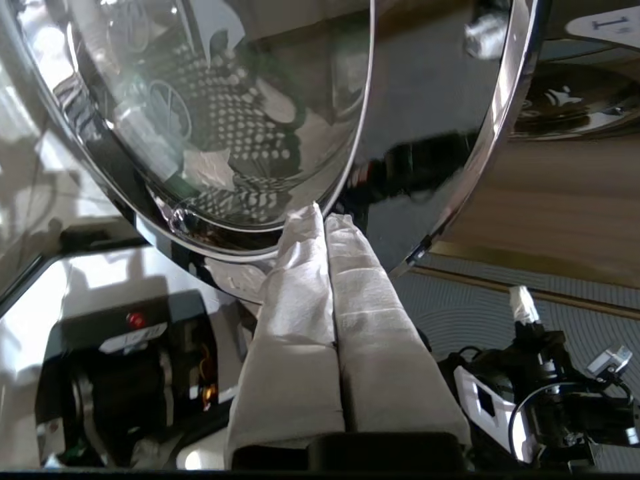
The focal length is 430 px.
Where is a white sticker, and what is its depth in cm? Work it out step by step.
Pixel: (124, 341)
Edges: (99, 349), (165, 329)
Apparent span = √((165 - 99)² + (349 - 329)²) = 69 px
True span ≈ 12.1 cm
Distance from the camera = focal length × true span / apparent span = 430 × 12.1 / 69 = 75.4 cm
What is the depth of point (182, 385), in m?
0.82
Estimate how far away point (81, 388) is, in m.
0.71
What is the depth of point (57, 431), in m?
0.69
